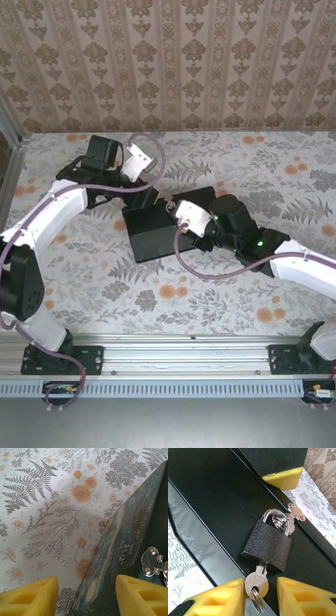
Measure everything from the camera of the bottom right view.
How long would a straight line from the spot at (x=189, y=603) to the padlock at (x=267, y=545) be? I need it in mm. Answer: 56
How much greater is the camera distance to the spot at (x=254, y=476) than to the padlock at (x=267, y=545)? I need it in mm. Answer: 36
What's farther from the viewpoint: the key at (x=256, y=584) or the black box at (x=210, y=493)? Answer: black box
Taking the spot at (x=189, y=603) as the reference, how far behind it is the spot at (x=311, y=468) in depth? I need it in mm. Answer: 483
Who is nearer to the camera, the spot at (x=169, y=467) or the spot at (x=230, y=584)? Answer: spot at (x=230, y=584)
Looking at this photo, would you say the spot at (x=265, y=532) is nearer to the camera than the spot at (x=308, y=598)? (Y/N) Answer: N.
